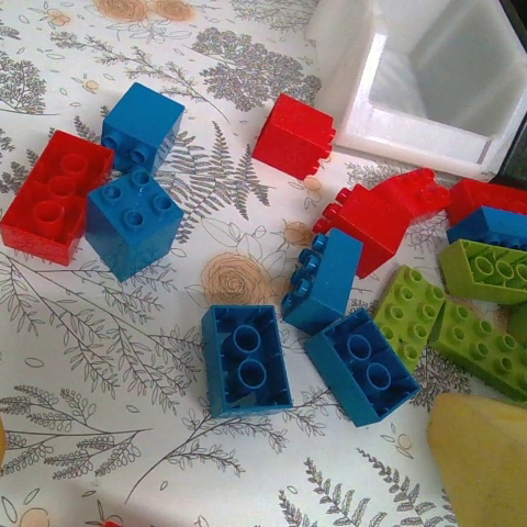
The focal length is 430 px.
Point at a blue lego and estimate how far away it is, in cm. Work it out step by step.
Location: (141, 129)
Opposite edges: (119, 170), (158, 93)
Size in pixels = sqrt((158 - 119)^2 + (170 - 93)^2) = 86 px
Physical size ≈ 4.8 cm
Depth = focal length * physical size / size in pixels = 430 * 4.8 / 86 = 24.0 cm
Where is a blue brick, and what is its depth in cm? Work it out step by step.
Location: (355, 359)
Opposite edges: (331, 325), (391, 411)
Size in pixels = sqrt((391 - 331)^2 + (411 - 325)^2) = 105 px
Physical size ≈ 4.7 cm
Depth = focal length * physical size / size in pixels = 430 * 4.7 / 105 = 19.2 cm
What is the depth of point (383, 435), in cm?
21.4
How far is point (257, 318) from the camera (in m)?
0.208
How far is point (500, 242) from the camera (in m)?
0.273
